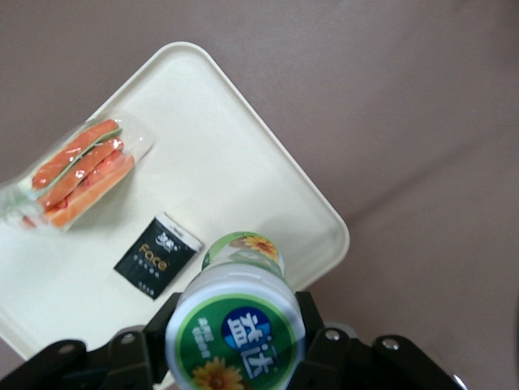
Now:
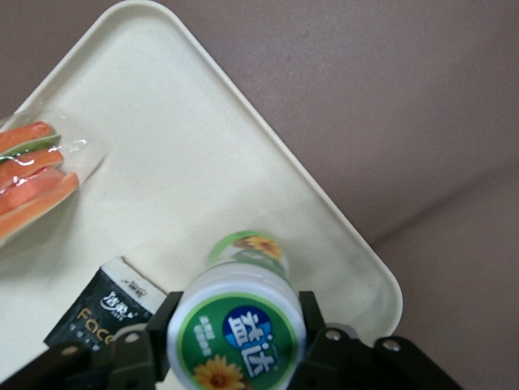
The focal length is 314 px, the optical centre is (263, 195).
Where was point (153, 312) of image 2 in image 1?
[190, 246]
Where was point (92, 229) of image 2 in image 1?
[143, 194]
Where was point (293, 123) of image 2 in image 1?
[282, 124]
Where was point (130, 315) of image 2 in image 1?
[175, 248]
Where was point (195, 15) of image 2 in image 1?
[219, 51]
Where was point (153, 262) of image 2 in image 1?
[186, 216]
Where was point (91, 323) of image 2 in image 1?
[148, 254]
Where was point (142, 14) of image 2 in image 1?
[183, 50]
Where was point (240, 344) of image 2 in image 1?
moved
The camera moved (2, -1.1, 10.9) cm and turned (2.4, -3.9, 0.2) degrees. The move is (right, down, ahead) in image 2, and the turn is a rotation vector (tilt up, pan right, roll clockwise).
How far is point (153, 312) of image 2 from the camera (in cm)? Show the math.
Match in image 1: (190, 246)
Lens distortion: small
Without the rotation = (190, 246) rotated by (-2.4, 3.9, -0.2) degrees = (212, 259)
Shift in x = 212 - 153 = 59 px
Pixels from centre = 212 - 263 = -51 px
Depth = (focal length × move right - pixels from centre × move ahead) / shift = (314 × 2 - (-51) × 10.9) / 59 = (628 - (-555.9)) / 59 = 1183.9 / 59 = 20.1 cm
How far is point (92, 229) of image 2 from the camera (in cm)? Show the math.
Match in image 1: (143, 194)
Lens distortion: small
Without the rotation = (143, 194) rotated by (-2.4, 3.9, -0.2) degrees = (167, 207)
Shift in x = 167 - 92 = 75 px
Pixels from centre = 167 - 263 = -96 px
Depth = (focal length × move right - pixels from centre × move ahead) / shift = (314 × 2 - (-96) × 10.9) / 75 = (628 - (-1046.4)) / 75 = 1674.4 / 75 = 22.3 cm
